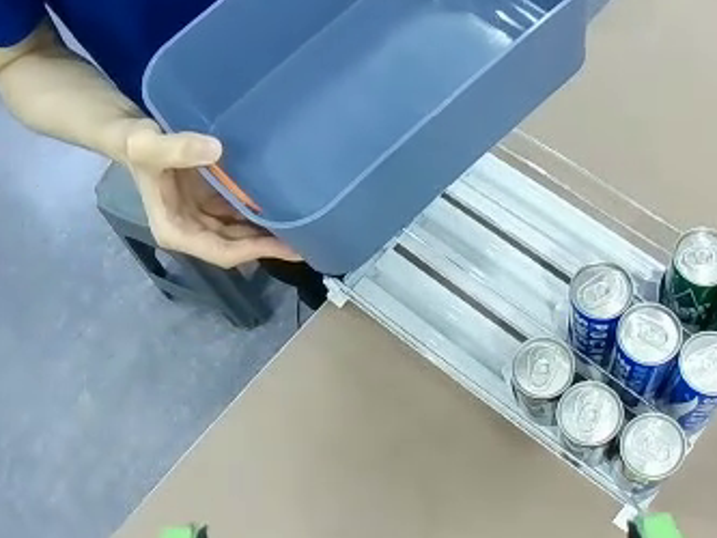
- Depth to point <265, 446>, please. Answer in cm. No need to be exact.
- 76 cm
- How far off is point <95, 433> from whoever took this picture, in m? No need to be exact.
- 1.80 m
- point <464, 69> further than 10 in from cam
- yes
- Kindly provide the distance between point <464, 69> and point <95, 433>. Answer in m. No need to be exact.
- 1.54 m
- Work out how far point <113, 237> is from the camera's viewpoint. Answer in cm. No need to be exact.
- 204 cm
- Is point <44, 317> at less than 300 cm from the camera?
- yes
